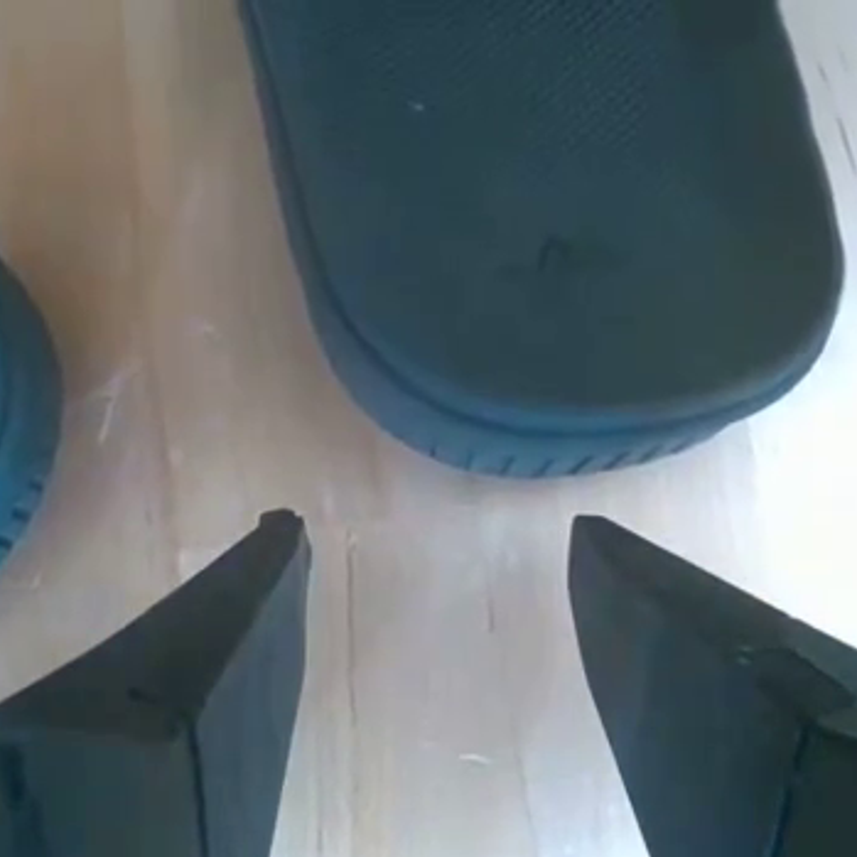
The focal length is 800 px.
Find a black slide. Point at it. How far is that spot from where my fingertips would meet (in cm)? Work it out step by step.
Where the fingertips would meet: at (433, 578), depth ≈ 10.9 cm
Black slide: at (546, 207), depth ≈ 11.3 cm
Ahead = object depth - fingertip depth = 11.3 - 10.9 = 0.4 cm
Right of the fingertips ≈ 1.6 cm
Down from the fingertips ≈ -5.2 cm
Distance = √(ahead² + right² + down²) = √(0.4² + 1.6² + (-5.2)²) = 5.5 cm
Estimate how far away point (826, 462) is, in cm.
13.0
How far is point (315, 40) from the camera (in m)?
0.12
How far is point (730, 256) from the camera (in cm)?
11.2
